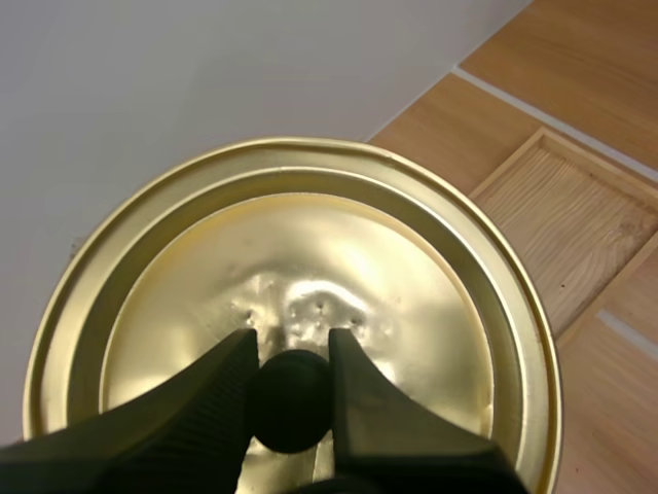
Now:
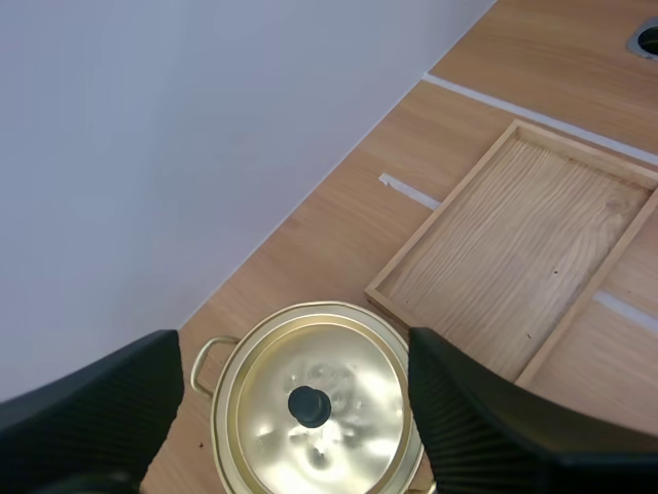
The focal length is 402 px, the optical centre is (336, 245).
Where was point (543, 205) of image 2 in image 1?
[558, 218]
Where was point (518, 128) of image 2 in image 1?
[543, 136]
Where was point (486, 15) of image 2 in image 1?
[524, 13]
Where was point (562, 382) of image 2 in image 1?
hidden
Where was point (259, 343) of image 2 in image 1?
hidden
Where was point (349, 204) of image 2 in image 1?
hidden
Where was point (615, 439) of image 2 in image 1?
on the gripper
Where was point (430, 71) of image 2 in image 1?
[460, 64]
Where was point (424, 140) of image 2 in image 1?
[446, 136]
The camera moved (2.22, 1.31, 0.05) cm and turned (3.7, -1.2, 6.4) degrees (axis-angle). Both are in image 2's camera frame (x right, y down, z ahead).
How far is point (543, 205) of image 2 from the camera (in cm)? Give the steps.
In image 1: (558, 218)
Lens distortion: small
Without the rotation = (558, 218) rotated by (-3.7, 1.2, -6.4) degrees = (565, 219)
Parallax in x = 565 - 543 = 22 px
Pixels from centre = 565 - 336 = 229 px
Depth = (focal length * move right - pixels from centre * move ahead) / parallax = (402 * 2.22 - 229 * 0.05) / 22 = (892.44 - 11.45) / 22 = 880.99 / 22 = 40.0 cm
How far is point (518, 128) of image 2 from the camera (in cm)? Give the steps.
In image 1: (543, 136)
Lens distortion: small
Without the rotation = (543, 136) rotated by (-3.7, 1.2, -6.4) degrees = (538, 140)
Parallax in x = 538 - 518 = 20 px
Pixels from centre = 538 - 336 = 202 px
Depth = (focal length * move right - pixels from centre * move ahead) / parallax = (402 * 2.22 - 202 * 0.05) / 20 = (892.44 - 10.1) / 20 = 882.34 / 20 = 44.1 cm
